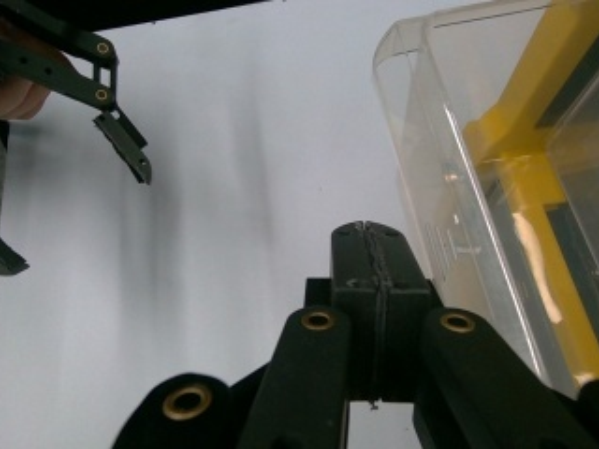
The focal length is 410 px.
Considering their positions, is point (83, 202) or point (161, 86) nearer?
point (83, 202)

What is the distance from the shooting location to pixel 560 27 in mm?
116

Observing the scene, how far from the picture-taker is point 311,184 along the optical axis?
12.49 inches

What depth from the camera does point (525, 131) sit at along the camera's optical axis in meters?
0.161

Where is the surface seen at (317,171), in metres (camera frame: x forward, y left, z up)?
(0.321, -0.014, 0.042)

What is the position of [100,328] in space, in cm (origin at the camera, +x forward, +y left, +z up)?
(29.2, 13.9, -7.3)

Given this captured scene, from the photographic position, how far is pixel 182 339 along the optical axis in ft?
0.927

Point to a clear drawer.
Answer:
[452, 152]

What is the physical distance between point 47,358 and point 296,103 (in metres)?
0.266

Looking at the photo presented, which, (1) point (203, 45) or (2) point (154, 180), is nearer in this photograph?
(2) point (154, 180)

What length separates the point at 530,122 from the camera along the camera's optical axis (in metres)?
0.155

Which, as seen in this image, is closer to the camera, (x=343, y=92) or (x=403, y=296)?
(x=403, y=296)

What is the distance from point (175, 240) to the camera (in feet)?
1.023

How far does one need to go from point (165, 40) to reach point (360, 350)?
0.392 metres

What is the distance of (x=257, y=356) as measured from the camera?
10.73 inches

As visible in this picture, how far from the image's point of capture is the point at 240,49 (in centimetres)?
37.7

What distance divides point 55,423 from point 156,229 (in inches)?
5.60
